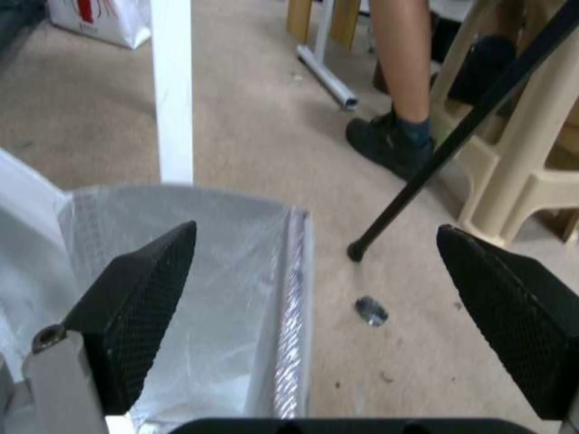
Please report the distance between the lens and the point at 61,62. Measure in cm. It's 88.1 cm away.
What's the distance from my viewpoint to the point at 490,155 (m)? 0.682 m, roughly.
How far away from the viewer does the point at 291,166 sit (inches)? That's 28.8 in.
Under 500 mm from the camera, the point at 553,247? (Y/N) N
